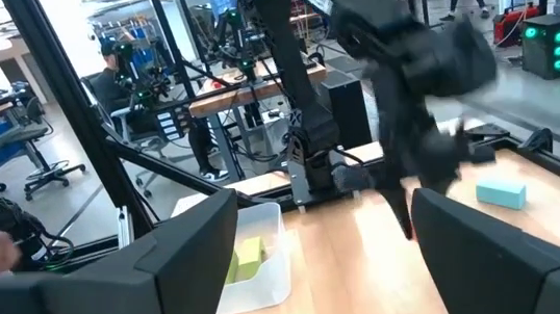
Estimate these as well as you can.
Prompt: how far is it the surface at 437,45 to the surface at 71,149
I need it in cm. Answer in JSON.
Response: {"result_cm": 464.3}

Prompt: what depth is the surface at 71,149 at
I need it in cm. Answer in JSON.
Response: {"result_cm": 411.1}

Prompt: Which of the surface at 352,134 and the surface at 437,45 is at the front, depth-wise? Answer in JSON.
Response: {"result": "surface at 437,45"}

